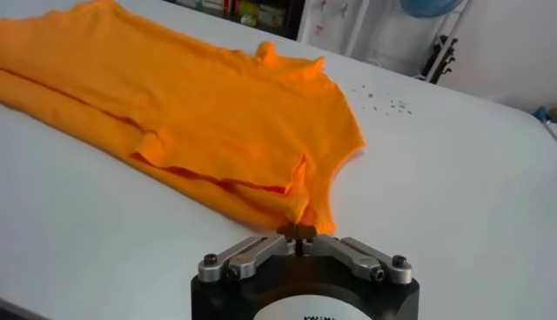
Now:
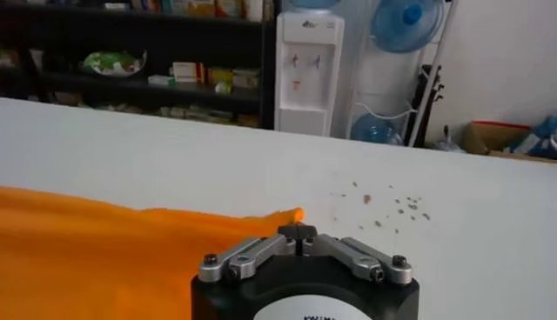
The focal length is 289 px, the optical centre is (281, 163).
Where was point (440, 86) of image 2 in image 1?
[452, 59]
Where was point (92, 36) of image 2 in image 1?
out of view
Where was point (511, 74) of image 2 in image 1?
[520, 60]
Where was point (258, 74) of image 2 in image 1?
[284, 14]
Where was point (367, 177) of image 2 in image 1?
[373, 85]
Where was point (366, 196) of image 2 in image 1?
[370, 95]
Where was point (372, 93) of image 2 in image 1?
[387, 55]
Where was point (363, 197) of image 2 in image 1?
[367, 94]
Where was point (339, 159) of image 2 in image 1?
[354, 71]
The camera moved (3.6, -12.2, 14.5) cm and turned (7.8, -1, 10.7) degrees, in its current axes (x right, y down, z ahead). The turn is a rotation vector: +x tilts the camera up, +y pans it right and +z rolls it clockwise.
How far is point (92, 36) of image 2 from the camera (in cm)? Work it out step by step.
Match in image 1: out of view, so can't triangulate
Depth by eye ≈ 178.6 cm
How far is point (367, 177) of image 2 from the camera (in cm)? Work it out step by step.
Match in image 1: (373, 85)
Lens distortion: small
Without the rotation = (373, 85) rotated by (-7.8, 1, -10.7) degrees = (364, 110)
Shift in y = 110 − 177 = -67 px
Pixels from centre = 110 − 163 = -53 px
Depth = (focal length × move down − pixels from centre × move ahead) / shift = (289 × (-12.2) − (-53) × 14.5) / (-67) = (-3525.8 − (-768.5)) / (-67) = -2757.3 / (-67) = 41.2 cm
